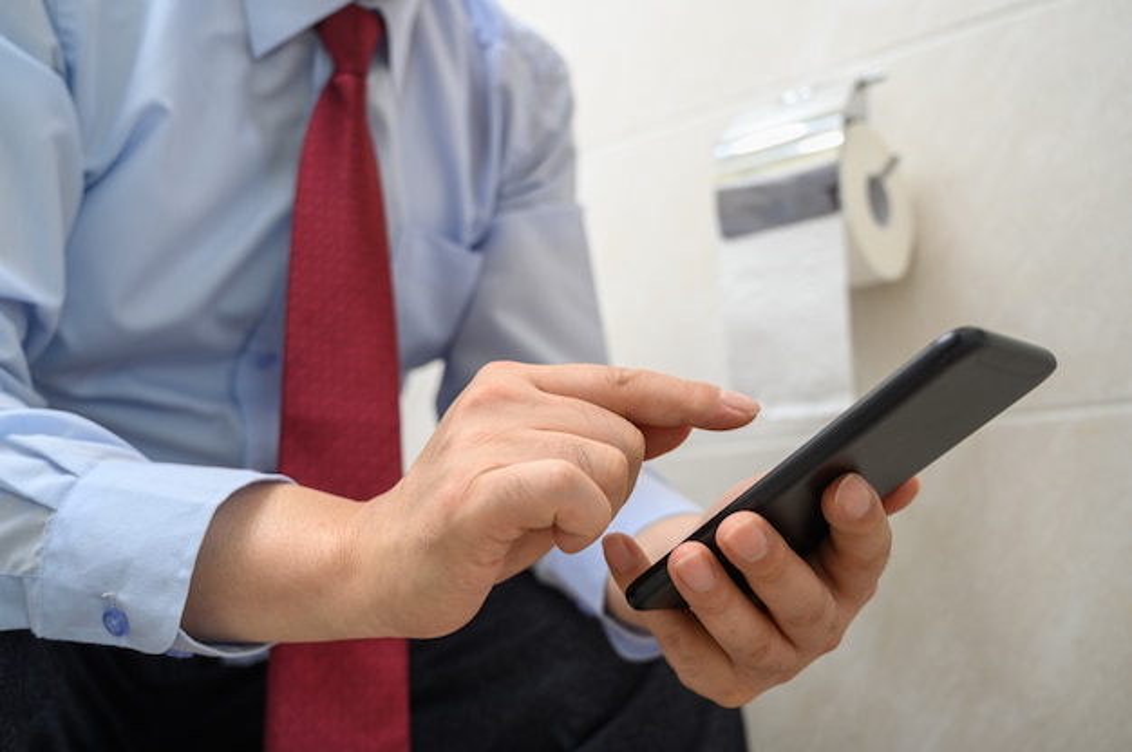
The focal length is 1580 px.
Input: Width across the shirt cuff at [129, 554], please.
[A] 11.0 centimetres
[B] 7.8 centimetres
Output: B
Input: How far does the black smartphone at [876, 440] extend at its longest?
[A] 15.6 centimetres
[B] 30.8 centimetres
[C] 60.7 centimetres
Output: A
